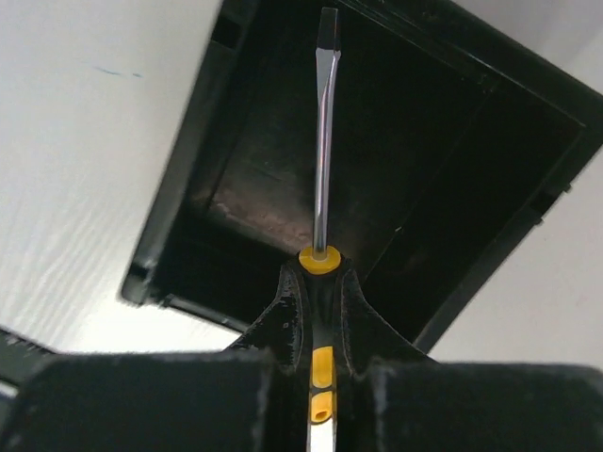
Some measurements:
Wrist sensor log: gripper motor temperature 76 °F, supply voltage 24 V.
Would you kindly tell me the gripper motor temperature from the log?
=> The gripper motor temperature is 76 °F.
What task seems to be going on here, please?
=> The gripper seems to be picking up a tool or placing it in a container.
Give me the depth of pixel column 312, row 310. [mm] Number only.
=> 100
Estimate how far from the lens pixel column 470, row 24 is. [mm] Number only.
=> 102
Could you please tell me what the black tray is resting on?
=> A white surface
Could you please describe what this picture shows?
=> A gripper holds a screwdriver with a black and yellow handle above a black rectangular tray on a white surface.
Compare the depth of the bin located at column 180, row 169 and pixel column 274, row 350. Which is farther?
=> bin located at column 180, row 169
How far off is pixel column 98, row 189 from whoever took this picture (mm)? Number only.
=> 224
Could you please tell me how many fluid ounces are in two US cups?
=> 16 fluid ounces
